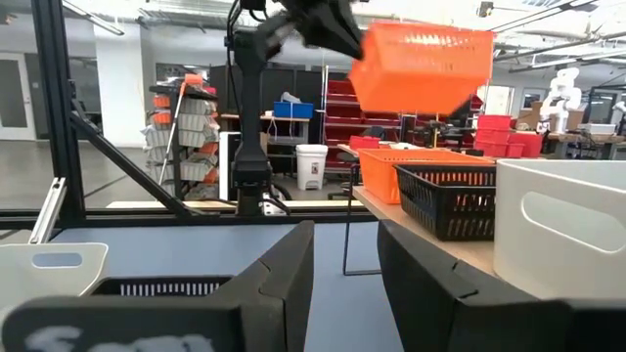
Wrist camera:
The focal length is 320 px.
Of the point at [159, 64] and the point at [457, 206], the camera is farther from the point at [159, 64].
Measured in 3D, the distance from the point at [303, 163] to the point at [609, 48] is 14.2 feet.
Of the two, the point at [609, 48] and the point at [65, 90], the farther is the point at [609, 48].
